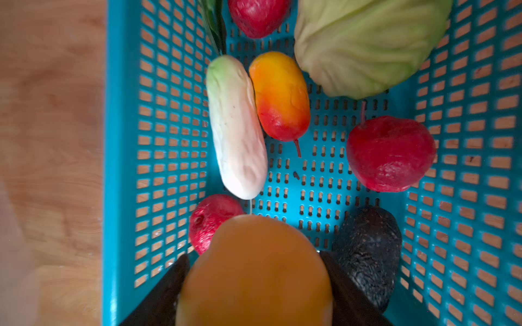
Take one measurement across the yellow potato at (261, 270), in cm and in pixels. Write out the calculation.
Real span ≈ 5.4 cm
Edge pixels: (190, 270), (326, 270)
Span in pixels = 326 − 190 = 136 px
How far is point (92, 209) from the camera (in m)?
0.274
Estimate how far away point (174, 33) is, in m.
0.161
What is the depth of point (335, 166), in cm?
19.1
